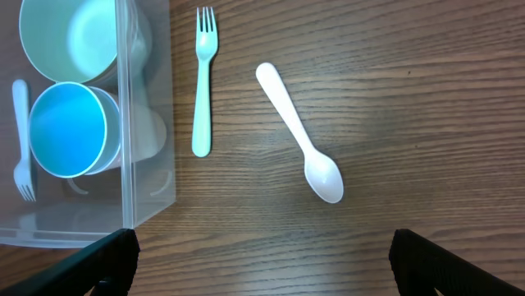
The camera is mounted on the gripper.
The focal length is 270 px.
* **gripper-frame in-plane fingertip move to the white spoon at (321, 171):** 61 millimetres to the right and 62 millimetres down
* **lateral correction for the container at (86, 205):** left
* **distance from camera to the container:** 329 millimetres
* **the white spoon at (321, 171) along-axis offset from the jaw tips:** 161 millimetres
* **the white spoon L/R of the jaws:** right
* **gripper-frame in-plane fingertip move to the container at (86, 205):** 218 millimetres to the left and 133 millimetres down
